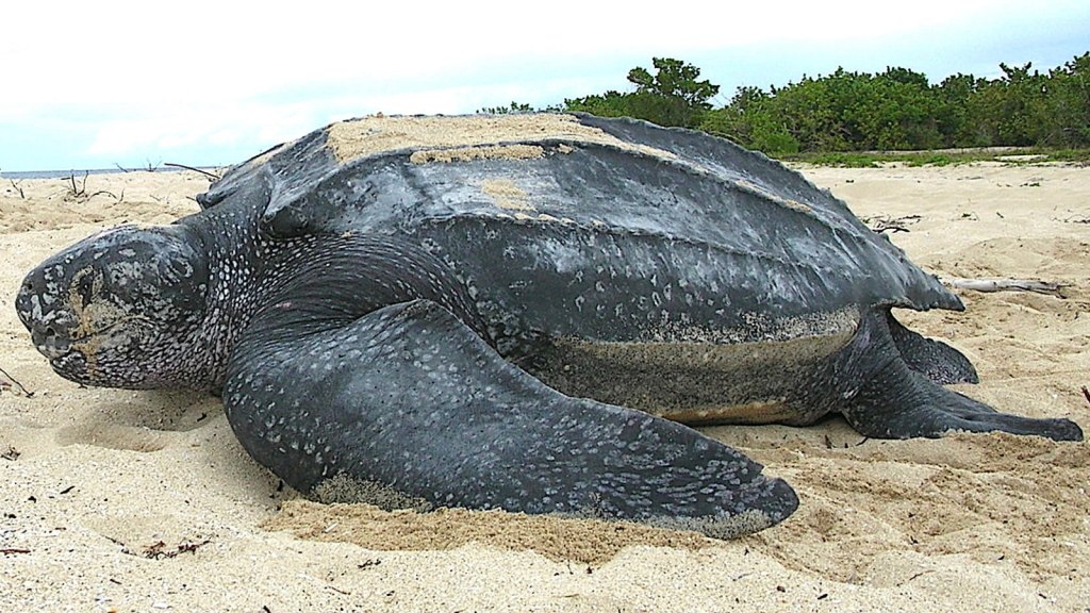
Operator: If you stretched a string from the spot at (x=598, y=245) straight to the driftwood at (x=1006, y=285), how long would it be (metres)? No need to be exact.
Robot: As the crow flies, the spot at (x=598, y=245) to the driftwood at (x=1006, y=285) is 1.9 metres.
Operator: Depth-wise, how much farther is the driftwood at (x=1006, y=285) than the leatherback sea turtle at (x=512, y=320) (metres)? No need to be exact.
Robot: Behind the leatherback sea turtle at (x=512, y=320), at a greater camera distance, sits the driftwood at (x=1006, y=285), by 1.5 metres.
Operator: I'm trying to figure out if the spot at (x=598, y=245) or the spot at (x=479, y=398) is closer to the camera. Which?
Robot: Of the two, the spot at (x=598, y=245) and the spot at (x=479, y=398), the one nearest the camera is the spot at (x=479, y=398).
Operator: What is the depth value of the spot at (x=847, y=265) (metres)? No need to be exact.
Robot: Measured from the camera, the spot at (x=847, y=265) is 2.6 metres away.
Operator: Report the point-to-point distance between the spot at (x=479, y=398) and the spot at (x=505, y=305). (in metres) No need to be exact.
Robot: The direct distance between the spot at (x=479, y=398) and the spot at (x=505, y=305) works out to 0.3 metres.
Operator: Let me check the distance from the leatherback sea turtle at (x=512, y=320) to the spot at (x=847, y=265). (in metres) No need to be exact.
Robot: The Euclidean distance from the leatherback sea turtle at (x=512, y=320) to the spot at (x=847, y=265) measures 0.8 metres.
